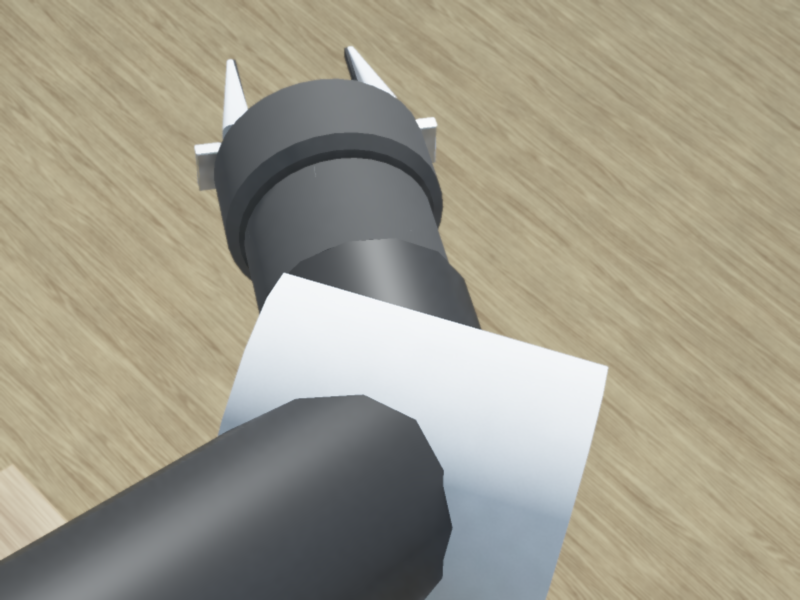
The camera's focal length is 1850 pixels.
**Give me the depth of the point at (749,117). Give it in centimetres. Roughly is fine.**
255

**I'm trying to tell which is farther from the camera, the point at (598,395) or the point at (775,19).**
point at (775,19)

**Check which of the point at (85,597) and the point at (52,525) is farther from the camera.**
point at (52,525)

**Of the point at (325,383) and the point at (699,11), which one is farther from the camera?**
point at (699,11)

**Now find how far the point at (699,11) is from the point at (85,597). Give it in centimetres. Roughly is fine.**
235

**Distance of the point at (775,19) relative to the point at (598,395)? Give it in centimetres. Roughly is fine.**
222

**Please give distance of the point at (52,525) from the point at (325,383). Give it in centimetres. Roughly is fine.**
48

